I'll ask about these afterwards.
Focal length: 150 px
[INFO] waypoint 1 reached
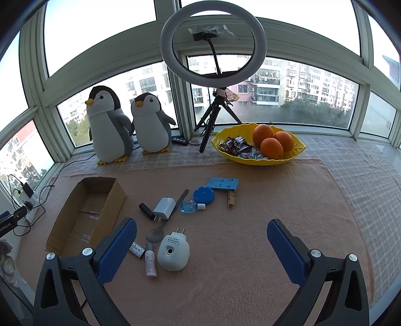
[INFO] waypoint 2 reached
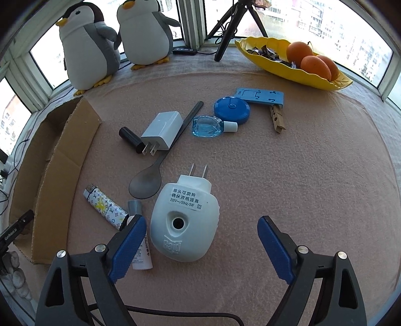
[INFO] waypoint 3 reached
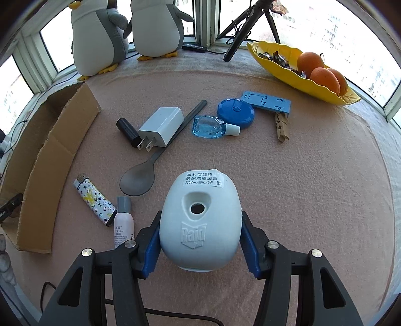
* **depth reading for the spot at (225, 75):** 0.245 m
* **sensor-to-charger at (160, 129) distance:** 0.154 m
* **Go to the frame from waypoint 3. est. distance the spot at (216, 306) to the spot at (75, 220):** 0.187 m
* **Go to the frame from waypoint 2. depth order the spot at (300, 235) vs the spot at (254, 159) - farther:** the spot at (254, 159)
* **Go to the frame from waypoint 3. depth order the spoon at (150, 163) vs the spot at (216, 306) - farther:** the spoon at (150, 163)
